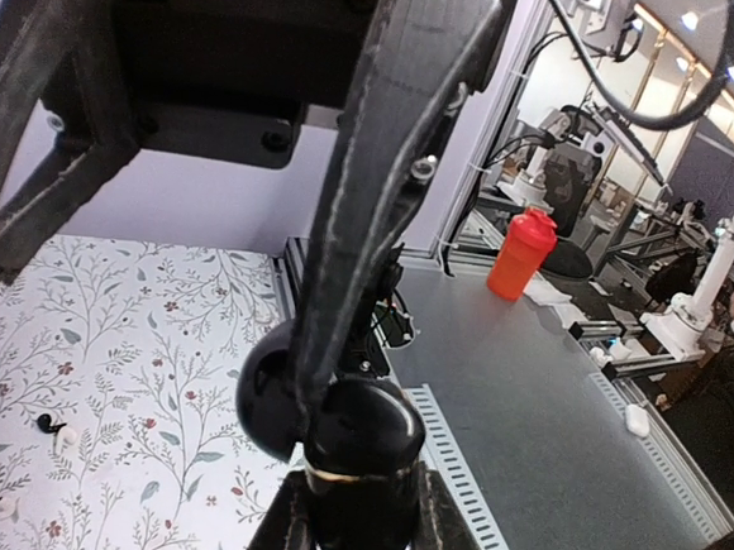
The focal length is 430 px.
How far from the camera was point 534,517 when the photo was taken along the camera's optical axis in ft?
1.30

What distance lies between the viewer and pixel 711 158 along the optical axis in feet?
8.53

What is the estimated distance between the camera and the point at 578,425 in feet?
1.79

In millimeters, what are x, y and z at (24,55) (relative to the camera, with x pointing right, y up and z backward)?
(-64, 41, -56)

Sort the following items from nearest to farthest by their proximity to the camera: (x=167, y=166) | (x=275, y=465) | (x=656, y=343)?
(x=275, y=465) → (x=167, y=166) → (x=656, y=343)

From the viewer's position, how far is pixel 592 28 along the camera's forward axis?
0.58 m

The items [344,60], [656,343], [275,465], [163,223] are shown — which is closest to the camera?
[344,60]

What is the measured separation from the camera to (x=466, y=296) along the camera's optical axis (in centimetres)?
75.0

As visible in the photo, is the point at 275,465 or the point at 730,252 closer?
the point at 275,465

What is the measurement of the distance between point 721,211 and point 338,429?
392.9cm

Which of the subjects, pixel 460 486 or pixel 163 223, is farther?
pixel 163 223

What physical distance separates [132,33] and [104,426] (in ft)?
1.23

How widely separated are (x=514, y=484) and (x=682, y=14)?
182.01 inches

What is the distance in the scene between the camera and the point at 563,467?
0.47 metres

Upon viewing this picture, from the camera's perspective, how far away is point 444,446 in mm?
454

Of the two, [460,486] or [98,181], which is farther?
[460,486]

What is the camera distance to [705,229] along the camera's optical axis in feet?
8.09

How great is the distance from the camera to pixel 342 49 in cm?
9.1

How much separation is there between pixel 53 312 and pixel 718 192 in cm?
397.3

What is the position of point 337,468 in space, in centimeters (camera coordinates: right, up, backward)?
(-0.5, -3.3, -6.9)

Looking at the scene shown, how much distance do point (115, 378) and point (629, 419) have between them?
0.71m

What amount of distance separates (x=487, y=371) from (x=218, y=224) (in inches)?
18.69

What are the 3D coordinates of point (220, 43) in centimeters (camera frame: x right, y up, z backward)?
(-3.5, 5.6, -9.0)
